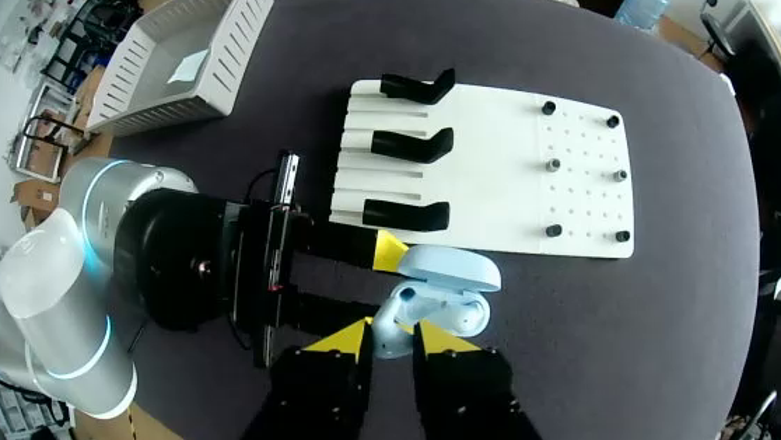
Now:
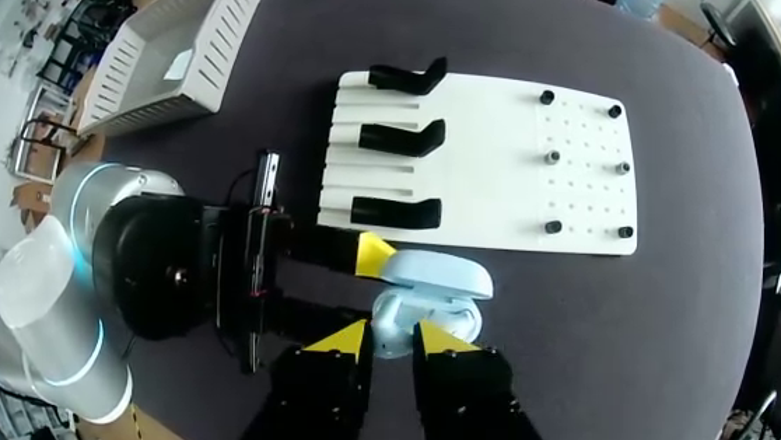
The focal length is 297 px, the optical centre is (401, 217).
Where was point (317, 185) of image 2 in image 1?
[328, 188]
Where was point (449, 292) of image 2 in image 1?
[462, 283]
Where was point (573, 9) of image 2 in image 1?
[574, 22]
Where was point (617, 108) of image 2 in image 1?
[615, 118]
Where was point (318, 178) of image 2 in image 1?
[330, 181]
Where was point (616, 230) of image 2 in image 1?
[614, 234]
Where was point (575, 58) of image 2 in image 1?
[576, 70]
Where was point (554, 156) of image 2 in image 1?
[555, 163]
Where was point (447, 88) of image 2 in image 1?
[454, 98]
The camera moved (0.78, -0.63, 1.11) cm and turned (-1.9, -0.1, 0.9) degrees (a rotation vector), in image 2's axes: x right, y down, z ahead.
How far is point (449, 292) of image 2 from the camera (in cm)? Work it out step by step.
Same point in image 1: (462, 283)
Lens distortion: small
With the camera's turn undone = (462, 283) rotated by (1.9, 0.1, -0.9) degrees = (463, 272)
Shift in y = 272 - 292 = -20 px
Pixels from centre = 272 - 217 = 55 px
Depth = (focal length * move down - pixels from centre * move ahead) / shift = (297 * (-0.63) - 55 * 1.11) / (-20) = (-187.11 - 61.05) / (-20) = -248.16 / (-20) = 12.4 cm
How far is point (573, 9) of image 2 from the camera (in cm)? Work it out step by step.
Same point in image 1: (574, 22)
Lens distortion: too large to triangulate
Estimated depth ~ 26.0 cm
